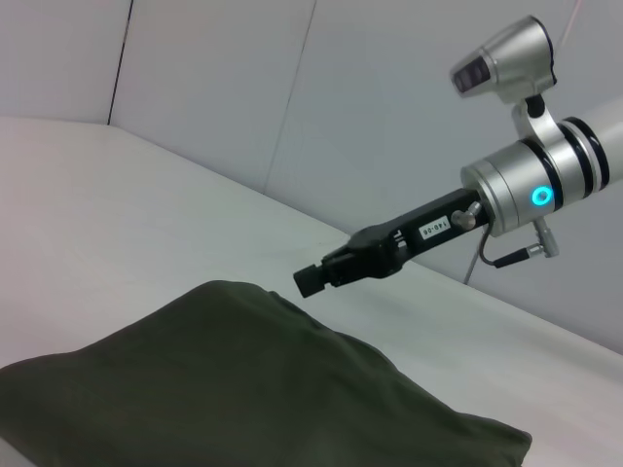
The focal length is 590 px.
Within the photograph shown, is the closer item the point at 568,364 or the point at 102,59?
the point at 568,364

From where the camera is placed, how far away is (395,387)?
492 millimetres

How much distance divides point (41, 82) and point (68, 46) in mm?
81

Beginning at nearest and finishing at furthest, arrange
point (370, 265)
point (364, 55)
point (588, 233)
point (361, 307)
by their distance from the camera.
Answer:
point (370, 265) → point (361, 307) → point (588, 233) → point (364, 55)

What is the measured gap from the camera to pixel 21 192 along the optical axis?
0.696 meters

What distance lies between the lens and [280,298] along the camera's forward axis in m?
0.589

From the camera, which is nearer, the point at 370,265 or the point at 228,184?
the point at 370,265

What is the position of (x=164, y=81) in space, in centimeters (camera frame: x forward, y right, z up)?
(113.0, -26.5, 29.6)

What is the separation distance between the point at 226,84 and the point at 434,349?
65.9cm

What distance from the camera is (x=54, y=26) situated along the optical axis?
102.1 centimetres

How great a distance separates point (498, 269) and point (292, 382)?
49.8cm

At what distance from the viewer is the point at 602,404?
0.605 metres

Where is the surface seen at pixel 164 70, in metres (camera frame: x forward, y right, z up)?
(1.125, -0.264, 0.315)

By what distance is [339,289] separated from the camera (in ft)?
2.301

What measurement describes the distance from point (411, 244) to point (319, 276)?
0.286ft

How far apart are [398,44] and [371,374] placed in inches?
22.86

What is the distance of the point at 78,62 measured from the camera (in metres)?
1.089

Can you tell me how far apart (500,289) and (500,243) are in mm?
66

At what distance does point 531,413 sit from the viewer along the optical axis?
0.541m

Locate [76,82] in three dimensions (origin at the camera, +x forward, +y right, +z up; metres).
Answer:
(1.101, -0.420, 0.286)

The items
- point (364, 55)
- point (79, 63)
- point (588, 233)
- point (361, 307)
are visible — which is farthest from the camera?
point (79, 63)

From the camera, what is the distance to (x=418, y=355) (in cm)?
58.6
